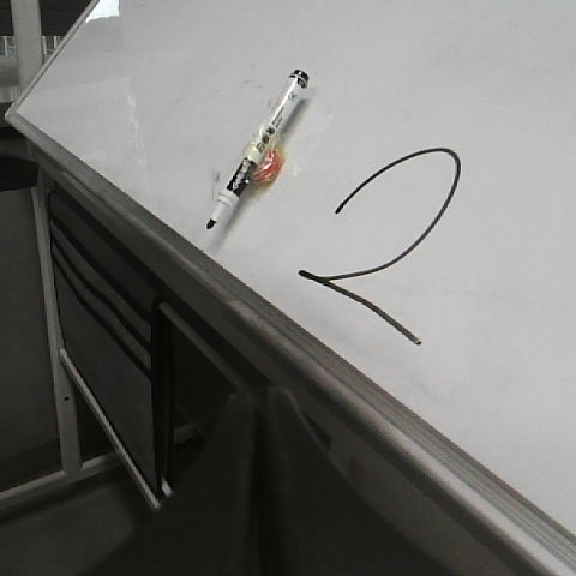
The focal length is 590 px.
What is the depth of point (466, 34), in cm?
38.1
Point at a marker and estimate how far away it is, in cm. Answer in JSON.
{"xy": [261, 144], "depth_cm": 42.5}
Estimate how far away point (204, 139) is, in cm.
51.7
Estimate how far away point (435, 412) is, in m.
0.278
